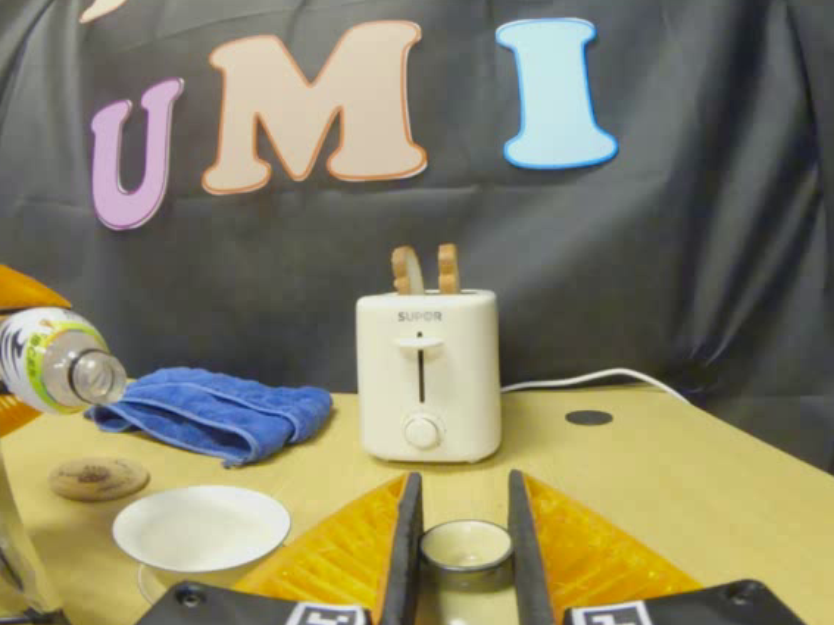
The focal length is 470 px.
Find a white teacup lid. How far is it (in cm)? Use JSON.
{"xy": [467, 558], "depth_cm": 11.1}
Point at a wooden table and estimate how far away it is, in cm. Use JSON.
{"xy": [736, 497], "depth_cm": 29.6}
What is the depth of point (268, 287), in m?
0.764
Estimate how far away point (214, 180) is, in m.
0.745
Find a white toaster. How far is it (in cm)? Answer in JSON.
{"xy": [427, 372], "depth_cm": 42.0}
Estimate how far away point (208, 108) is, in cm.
73.9
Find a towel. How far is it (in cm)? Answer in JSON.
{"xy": [214, 412], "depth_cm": 43.7}
